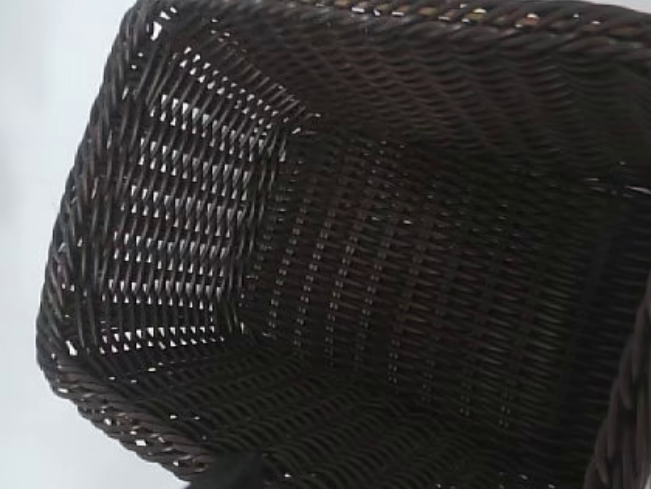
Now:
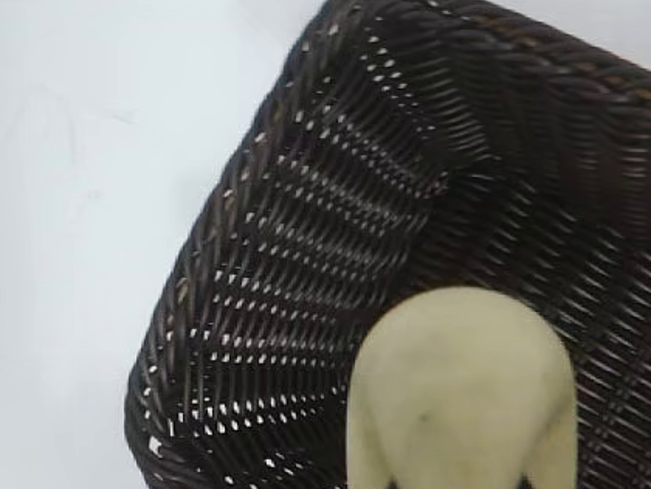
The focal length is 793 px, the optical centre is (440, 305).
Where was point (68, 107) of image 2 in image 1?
[47, 186]
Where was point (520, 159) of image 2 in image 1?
[314, 102]
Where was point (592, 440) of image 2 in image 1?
[399, 300]
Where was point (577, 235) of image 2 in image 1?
[374, 151]
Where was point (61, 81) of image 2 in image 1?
[40, 169]
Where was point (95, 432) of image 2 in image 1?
[82, 423]
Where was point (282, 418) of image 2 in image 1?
[180, 343]
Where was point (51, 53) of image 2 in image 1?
[33, 151]
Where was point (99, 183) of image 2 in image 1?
hidden
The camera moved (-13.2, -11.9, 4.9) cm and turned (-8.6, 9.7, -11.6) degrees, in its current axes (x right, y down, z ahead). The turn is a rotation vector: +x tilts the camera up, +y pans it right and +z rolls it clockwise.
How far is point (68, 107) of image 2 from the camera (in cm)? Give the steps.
Same point in image 1: (47, 186)
Lens distortion: small
Without the rotation = (47, 186) rotated by (8.6, -9.7, 11.6) degrees = (-109, -64)
Parallax in x = -109 - 68 = -177 px
Pixels from centre = -109 - 440 = -549 px
Depth = (focal length × move right - pixels from centre × move ahead) / parallax = (793 × (-13.2) - (-549) × 4.9) / (-177) = (-10467.6 - (-2690.1)) / (-177) = -7777.5 / (-177) = 43.9 cm
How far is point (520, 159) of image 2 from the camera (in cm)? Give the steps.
Same point in image 1: (314, 102)
Lens distortion: small
Without the rotation = (314, 102) rotated by (8.6, -9.7, 11.6) degrees = (222, -80)
Parallax in x = 222 - 520 = -298 px
Pixels from centre = 222 - 440 = -218 px
Depth = (focal length × move right - pixels from centre × move ahead) / parallax = (793 × (-13.2) - (-218) × 4.9) / (-298) = (-10467.6 - (-1068.2)) / (-298) = -9399.4 / (-298) = 31.5 cm
